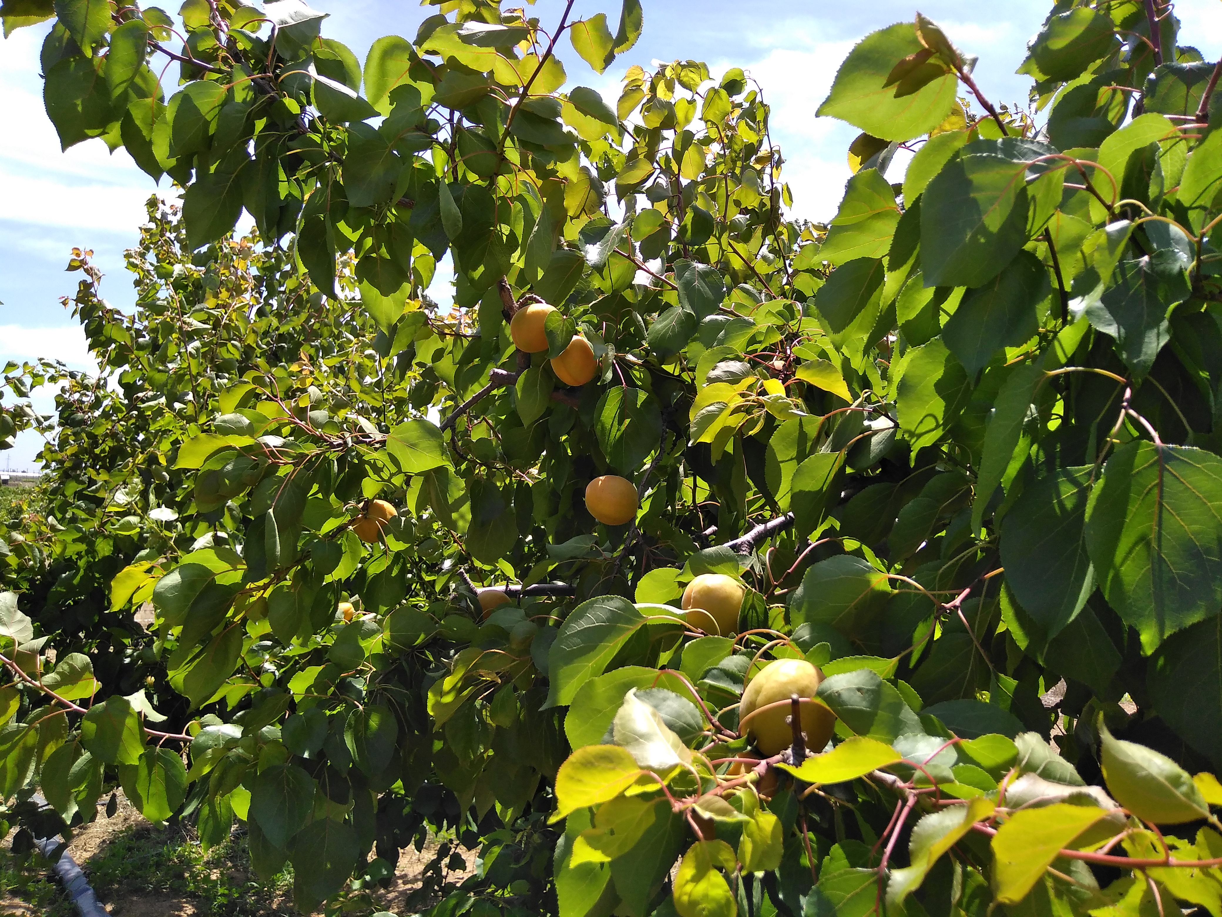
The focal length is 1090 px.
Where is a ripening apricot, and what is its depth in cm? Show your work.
Position in the image: (777, 715)
Edges: (776, 659), (791, 744)
Size in the image = sqrt((791 - 776)^2 + (744 - 659)^2) = 86 px
True size: about 4.3 cm
Distance = focal length * true size / size in the image = 1090 * 4.3 / 86 = 54.5 cm
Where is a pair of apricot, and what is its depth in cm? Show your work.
Position in the image: (537, 342)
Edges: (513, 313), (593, 377)
Size in the image = sqrt((593 - 513)^2 + (377 - 313)^2) = 102 px
True size: about 9.5 cm
Distance = focal length * true size / size in the image = 1090 * 9.5 / 102 = 101.5 cm
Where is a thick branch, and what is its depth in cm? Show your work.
Position in the image: (480, 395)
Edges: (441, 427), (520, 373)
Size in the image = sqrt((520 - 441)^2 + (427 - 373)^2) = 96 px
True size: about 9.9 cm
Distance = focal length * true size / size in the image = 1090 * 9.9 / 96 = 112.4 cm
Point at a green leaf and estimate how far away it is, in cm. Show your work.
Position in the image: (1050, 548)
Edges: (1047, 637), (1057, 468)
Size in the image = sqrt((1057 - 1047)^2 + (637 - 468)^2) = 169 px
True size: about 8.2 cm
Distance = focal length * true size / size in the image = 1090 * 8.2 / 169 = 52.9 cm
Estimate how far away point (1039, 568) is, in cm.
53.0
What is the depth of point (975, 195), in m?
0.514
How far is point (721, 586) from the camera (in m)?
0.736
